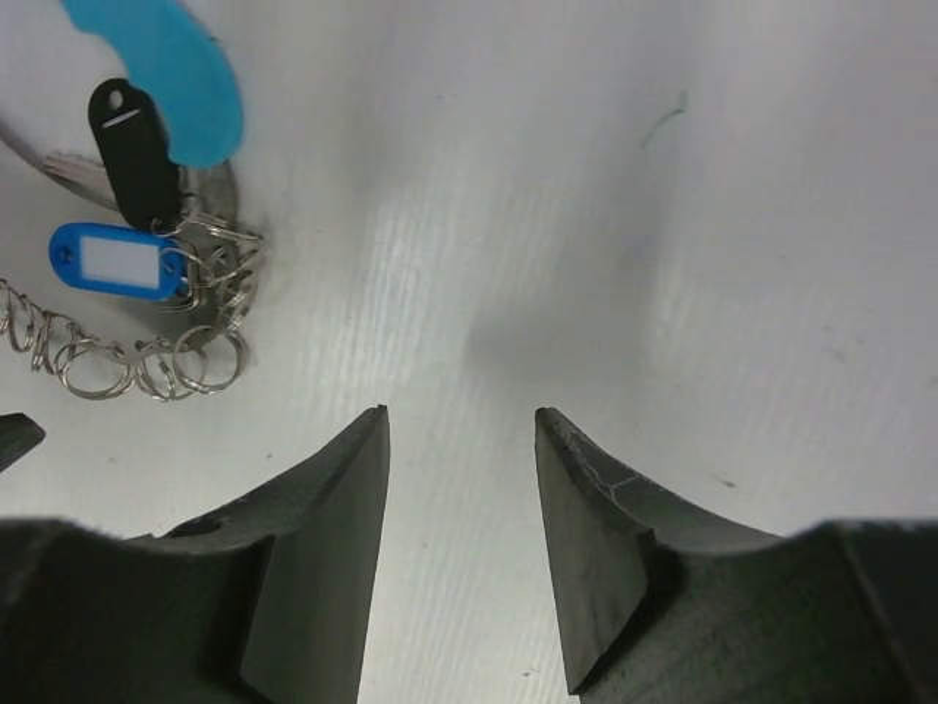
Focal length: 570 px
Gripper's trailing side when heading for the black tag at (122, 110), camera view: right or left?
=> right
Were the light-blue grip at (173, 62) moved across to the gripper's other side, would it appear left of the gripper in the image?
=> no
